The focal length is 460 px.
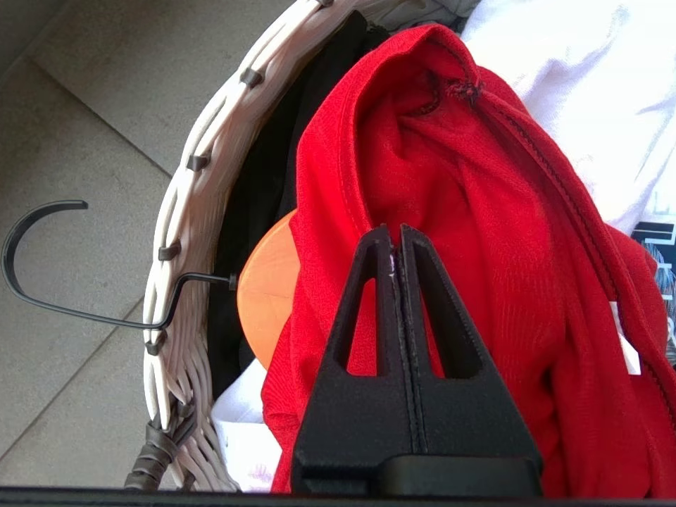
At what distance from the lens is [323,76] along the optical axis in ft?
0.790

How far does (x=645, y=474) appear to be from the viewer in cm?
15.8

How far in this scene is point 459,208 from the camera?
0.177m

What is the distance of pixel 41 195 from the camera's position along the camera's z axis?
1.641ft

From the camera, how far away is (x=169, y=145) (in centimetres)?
51.5

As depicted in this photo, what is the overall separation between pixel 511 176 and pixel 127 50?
46.4 cm

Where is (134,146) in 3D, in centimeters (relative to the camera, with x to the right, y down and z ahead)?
(-22.5, -11.9, 51.0)

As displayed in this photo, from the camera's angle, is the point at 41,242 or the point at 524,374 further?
the point at 41,242

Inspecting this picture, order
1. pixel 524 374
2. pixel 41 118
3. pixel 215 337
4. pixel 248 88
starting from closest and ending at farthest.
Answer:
1. pixel 524 374
2. pixel 248 88
3. pixel 215 337
4. pixel 41 118

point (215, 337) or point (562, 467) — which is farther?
point (215, 337)

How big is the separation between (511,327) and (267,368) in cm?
10.9

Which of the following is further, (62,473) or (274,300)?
(62,473)

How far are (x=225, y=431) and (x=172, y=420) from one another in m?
0.033

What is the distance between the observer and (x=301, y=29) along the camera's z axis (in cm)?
18.5

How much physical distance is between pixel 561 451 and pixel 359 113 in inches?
5.76

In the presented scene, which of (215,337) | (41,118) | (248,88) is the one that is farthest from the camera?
(41,118)

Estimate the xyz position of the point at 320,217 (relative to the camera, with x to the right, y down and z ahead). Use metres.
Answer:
(-0.007, -0.013, 0.167)

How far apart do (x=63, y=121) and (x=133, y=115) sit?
7.0 centimetres

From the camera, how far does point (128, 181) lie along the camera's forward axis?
1.691 ft

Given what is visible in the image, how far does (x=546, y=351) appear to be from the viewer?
15.6 centimetres

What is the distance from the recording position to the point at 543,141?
6.59 inches

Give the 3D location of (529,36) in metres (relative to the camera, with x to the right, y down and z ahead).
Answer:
(0.081, -0.092, 0.190)
